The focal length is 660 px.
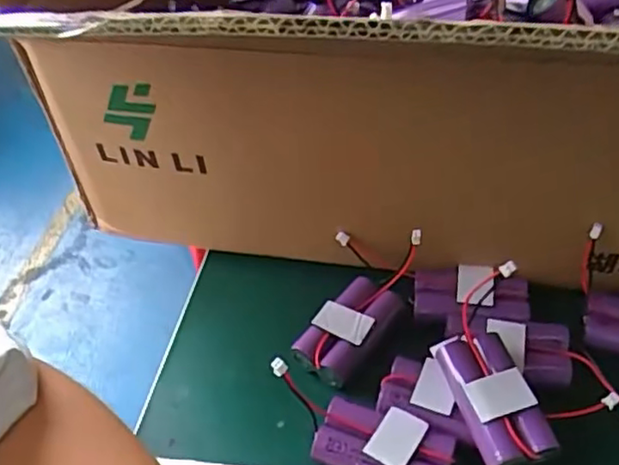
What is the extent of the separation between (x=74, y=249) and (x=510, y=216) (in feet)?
4.095

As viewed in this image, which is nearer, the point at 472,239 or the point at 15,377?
the point at 15,377

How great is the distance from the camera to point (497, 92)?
0.299 m

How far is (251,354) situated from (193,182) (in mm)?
106

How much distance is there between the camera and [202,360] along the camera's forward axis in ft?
1.217

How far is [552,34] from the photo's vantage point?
0.653 ft

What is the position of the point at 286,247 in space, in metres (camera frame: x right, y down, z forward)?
(-0.015, 0.010, 0.416)

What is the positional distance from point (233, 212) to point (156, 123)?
2.80 inches

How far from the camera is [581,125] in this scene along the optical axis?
315mm

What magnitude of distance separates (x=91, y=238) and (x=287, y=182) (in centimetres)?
118.7

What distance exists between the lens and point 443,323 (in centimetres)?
36.8

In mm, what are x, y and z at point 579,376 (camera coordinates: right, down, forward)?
(143, 77, 344)

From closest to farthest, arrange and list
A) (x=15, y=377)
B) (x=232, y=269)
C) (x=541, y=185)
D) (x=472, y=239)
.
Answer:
(x=15, y=377) < (x=541, y=185) < (x=472, y=239) < (x=232, y=269)

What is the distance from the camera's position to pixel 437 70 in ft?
0.938

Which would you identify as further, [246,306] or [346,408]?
[246,306]

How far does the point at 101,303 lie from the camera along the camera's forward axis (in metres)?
1.403

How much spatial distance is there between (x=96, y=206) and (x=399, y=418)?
240 mm

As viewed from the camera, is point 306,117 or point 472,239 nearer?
point 306,117

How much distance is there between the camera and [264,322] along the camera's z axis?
0.389 meters

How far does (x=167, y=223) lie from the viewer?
42.0 centimetres

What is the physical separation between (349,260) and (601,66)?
18.5 cm

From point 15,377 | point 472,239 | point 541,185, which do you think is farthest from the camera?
point 472,239

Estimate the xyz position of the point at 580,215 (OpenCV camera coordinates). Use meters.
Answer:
(0.148, -0.009, 0.358)
